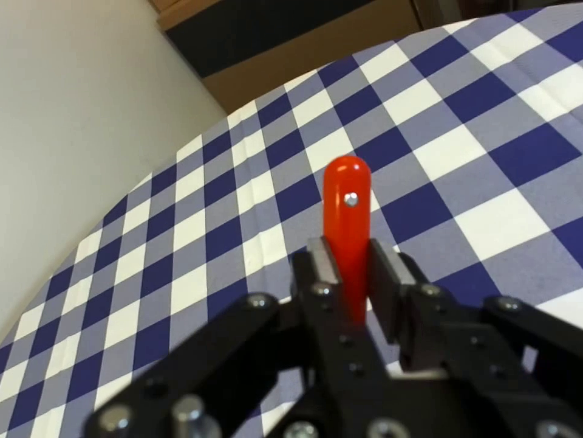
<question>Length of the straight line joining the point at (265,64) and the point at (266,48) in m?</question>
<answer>0.044</answer>
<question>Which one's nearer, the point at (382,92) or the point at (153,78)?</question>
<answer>point at (382,92)</answer>
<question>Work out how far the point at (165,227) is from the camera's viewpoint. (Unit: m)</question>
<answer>0.511</answer>
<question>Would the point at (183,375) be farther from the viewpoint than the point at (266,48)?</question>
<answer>no</answer>
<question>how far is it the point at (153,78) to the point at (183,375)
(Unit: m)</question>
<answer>1.041</answer>
